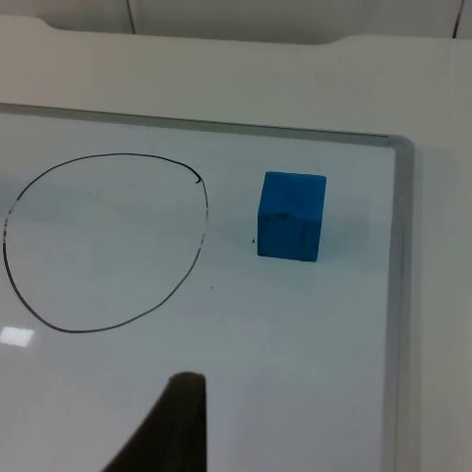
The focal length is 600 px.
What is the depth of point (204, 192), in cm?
53.8
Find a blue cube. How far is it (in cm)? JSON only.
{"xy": [292, 197], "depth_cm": 45.2}
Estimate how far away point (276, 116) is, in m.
0.61
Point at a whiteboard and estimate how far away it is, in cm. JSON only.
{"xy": [292, 341], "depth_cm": 43.0}
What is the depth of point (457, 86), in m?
0.63
